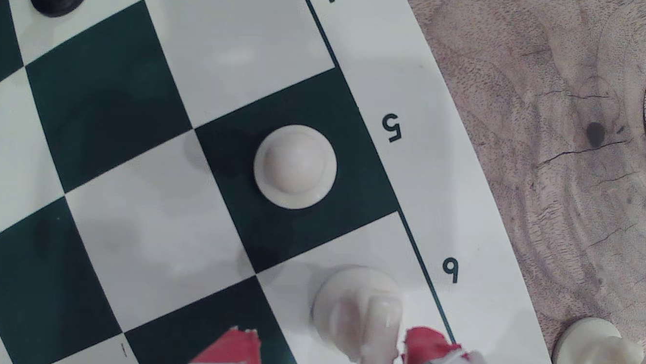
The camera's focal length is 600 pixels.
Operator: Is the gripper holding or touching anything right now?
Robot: Its red tips are on either side of a white chess piece near the number 6, but it isn't clear whether they are gripping it.
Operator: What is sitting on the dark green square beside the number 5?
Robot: A white, round-topped chess piece that looks like a pawn is on that square.
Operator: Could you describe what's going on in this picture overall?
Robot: A green-and-white chessboard with numbers along its edge lies on a wood-grain surface, seen from above. A few white pieces and part of a dark one are in view, and two red gripper tips reach in from the bottom beside one of the white pieces.
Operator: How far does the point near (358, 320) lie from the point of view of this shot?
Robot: around 4.9in
